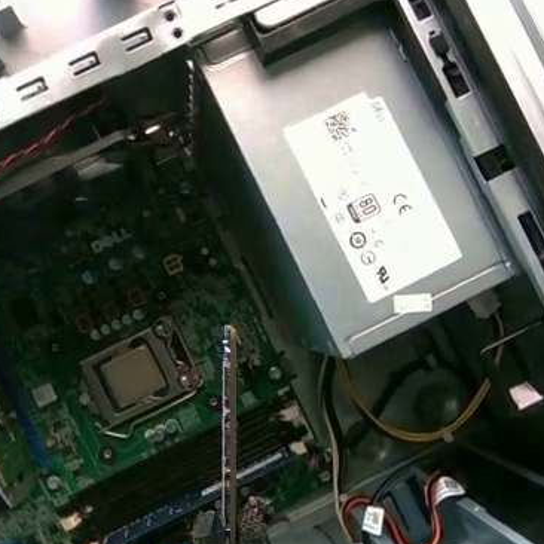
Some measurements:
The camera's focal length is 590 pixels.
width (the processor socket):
0.067m.
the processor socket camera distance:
0.369m.
